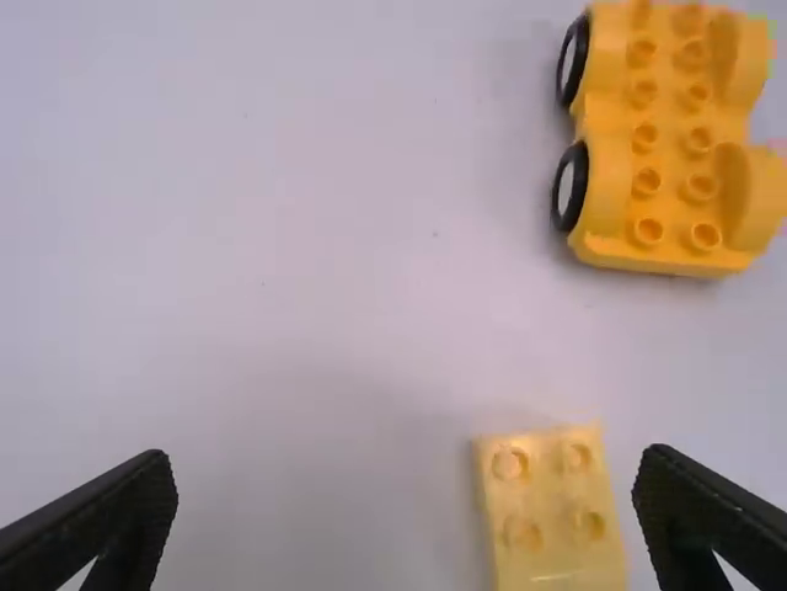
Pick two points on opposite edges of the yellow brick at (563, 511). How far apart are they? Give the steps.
Actual size ≈ 3.2 cm
Endpoints: (485, 520), (614, 506)
Size in pixels = √((614 - 485)² + (520 - 506)²) = 130 px
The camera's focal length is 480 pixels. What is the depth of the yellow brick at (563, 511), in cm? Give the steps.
Distance from the camera = focal length · actual size / size in pixels = 480 · 3.2 / 130 = 11.8 cm
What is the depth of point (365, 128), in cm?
17.1
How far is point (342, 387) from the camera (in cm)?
14.8
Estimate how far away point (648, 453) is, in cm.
9.1
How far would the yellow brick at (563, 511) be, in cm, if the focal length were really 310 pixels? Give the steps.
Distance from the camera = focal length · actual size / size in pixels = 310 · 3.2 / 130 = 7.6 cm
